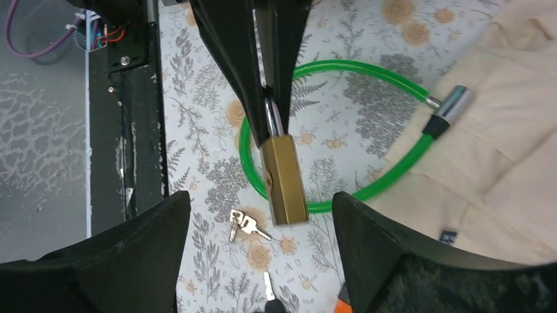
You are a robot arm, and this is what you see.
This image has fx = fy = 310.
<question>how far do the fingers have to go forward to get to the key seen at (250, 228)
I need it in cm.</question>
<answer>10cm</answer>
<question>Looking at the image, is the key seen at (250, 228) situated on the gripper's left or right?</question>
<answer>left</answer>
